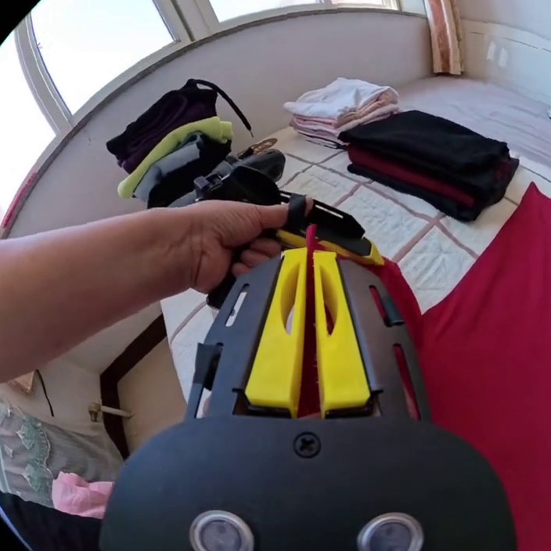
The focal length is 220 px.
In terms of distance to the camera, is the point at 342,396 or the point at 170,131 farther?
the point at 170,131

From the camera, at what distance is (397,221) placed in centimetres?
33.9

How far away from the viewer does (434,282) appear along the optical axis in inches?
10.11

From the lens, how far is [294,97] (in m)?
0.76

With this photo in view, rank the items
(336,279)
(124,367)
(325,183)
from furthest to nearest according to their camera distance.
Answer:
(124,367) → (325,183) → (336,279)

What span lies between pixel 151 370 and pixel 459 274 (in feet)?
5.27

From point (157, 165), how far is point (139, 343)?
126.8cm

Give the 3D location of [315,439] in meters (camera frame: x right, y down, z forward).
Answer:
(0.008, 0.041, 0.044)

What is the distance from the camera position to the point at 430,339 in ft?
0.71

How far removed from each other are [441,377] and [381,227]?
26.3cm

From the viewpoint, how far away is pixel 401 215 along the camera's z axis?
342mm

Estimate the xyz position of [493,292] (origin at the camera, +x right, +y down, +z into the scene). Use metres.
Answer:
(0.299, 0.022, 0.203)

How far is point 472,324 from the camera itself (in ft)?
0.65

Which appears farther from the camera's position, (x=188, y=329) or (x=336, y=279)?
(x=188, y=329)

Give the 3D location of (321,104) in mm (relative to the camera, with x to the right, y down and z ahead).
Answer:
(110, -492, 508)

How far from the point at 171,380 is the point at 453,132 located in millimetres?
1564

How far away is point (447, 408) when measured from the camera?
0.539ft

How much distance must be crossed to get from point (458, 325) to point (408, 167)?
0.29m

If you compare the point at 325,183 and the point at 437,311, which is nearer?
the point at 437,311

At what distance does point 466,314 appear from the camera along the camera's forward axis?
0.686ft

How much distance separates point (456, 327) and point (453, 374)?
62 mm

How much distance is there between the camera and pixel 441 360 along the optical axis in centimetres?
19.6

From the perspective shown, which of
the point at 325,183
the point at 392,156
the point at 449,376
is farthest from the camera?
the point at 325,183
